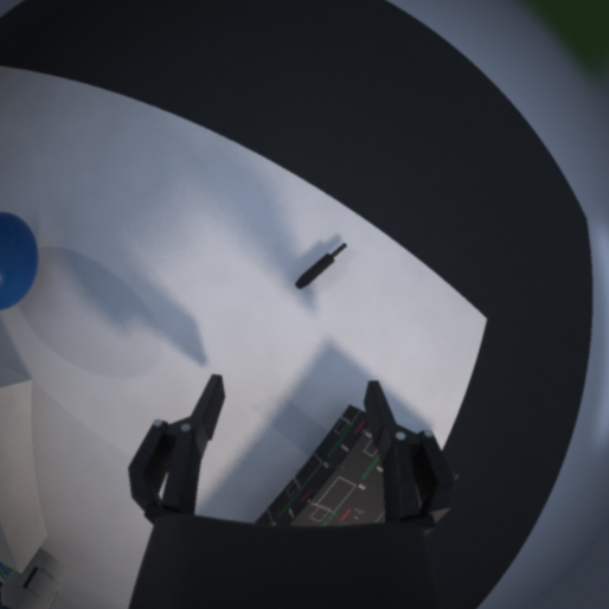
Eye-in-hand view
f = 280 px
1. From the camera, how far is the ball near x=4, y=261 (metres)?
0.09
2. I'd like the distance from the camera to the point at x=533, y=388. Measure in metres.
1.66
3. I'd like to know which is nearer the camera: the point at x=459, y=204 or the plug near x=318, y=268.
plug near x=318, y=268
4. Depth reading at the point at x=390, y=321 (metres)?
0.22
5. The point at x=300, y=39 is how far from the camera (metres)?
1.27
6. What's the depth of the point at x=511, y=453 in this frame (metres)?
1.52
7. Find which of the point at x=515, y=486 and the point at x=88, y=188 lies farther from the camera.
point at x=515, y=486
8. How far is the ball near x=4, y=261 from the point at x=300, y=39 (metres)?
2.16
